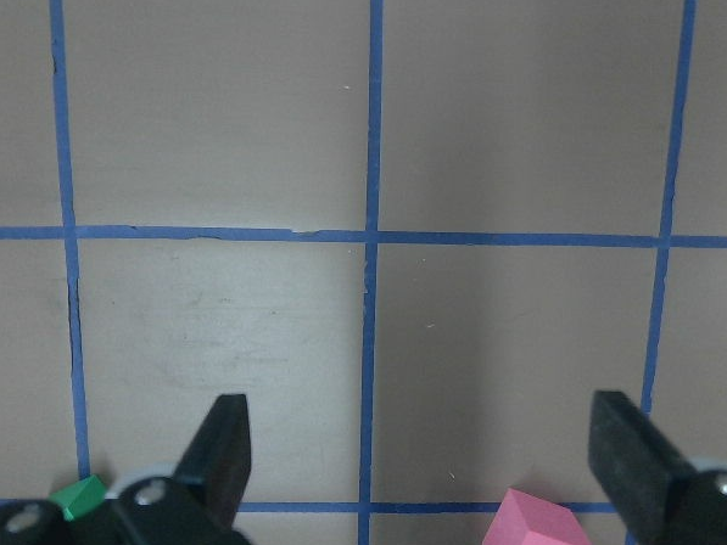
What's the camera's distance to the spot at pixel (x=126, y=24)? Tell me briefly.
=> Estimated at 16.8 inches.
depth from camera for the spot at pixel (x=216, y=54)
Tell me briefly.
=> Depth: 16.9 inches.
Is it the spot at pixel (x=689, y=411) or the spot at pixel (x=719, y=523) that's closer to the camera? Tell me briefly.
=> Should be the spot at pixel (x=719, y=523).
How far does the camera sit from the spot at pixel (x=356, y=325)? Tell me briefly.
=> Around 18.4 inches.
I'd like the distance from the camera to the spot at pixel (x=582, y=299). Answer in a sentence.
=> It's about 18.3 inches away.
